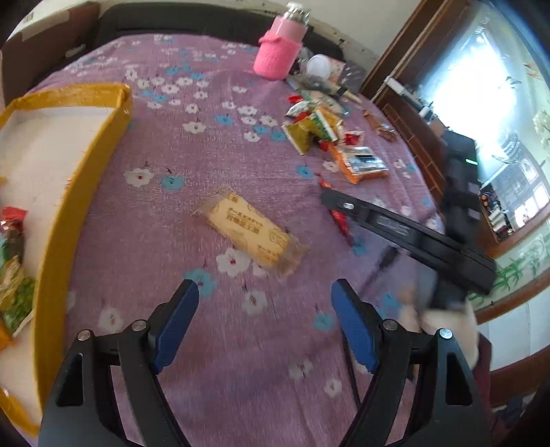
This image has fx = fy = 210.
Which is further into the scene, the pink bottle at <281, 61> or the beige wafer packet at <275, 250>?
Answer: the pink bottle
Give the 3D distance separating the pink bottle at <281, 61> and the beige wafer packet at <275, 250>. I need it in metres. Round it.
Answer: 0.39 m
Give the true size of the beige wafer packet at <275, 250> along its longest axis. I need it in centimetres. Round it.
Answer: 9 cm
